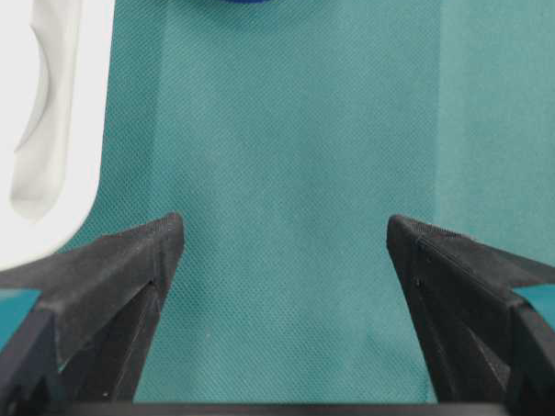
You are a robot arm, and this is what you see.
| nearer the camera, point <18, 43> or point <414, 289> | point <414, 289> |
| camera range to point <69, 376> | 12.7 centimeters |
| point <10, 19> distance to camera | 22.9 centimeters |
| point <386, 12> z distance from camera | 24.8 centimeters |
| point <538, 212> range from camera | 24.2 centimeters |
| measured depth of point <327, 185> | 23.4 centimeters |
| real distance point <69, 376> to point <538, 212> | 19.5 centimeters |
